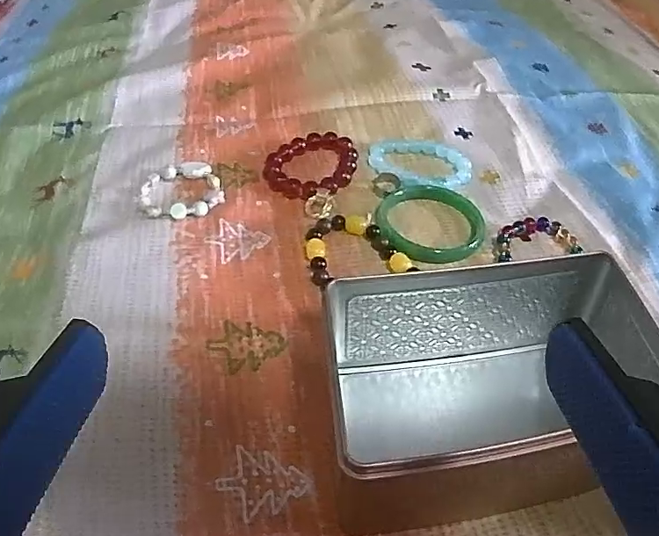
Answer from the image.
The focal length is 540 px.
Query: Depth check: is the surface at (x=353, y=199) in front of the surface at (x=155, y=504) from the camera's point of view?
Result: No.
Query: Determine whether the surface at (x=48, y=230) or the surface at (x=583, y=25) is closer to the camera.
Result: The surface at (x=48, y=230).
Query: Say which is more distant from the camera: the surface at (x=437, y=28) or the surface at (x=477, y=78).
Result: The surface at (x=437, y=28).
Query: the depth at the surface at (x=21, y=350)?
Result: 266 millimetres.
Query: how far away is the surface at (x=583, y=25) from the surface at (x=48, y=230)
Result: 697 millimetres.
